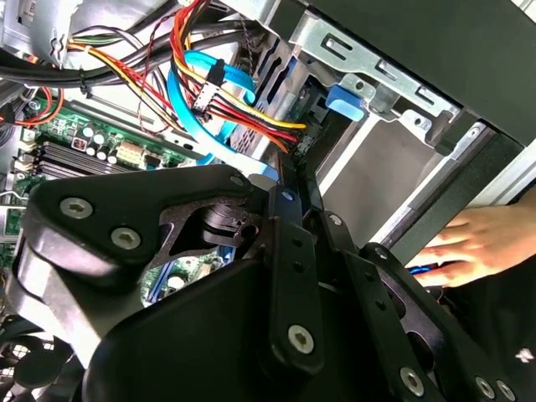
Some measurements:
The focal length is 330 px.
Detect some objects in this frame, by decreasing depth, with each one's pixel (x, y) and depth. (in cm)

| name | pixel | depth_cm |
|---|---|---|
| green circuit board | [188, 268] | 39.3 |
| black cooling fan | [43, 370] | 30.9 |
| green circuit board | [23, 187] | 30.4 |
| green circuit board | [67, 126] | 27.9 |
| metal drive bracket | [50, 25] | 19.9 |
| black cable bundle | [13, 69] | 18.8 |
| metal drive bracket | [314, 36] | 11.9 |

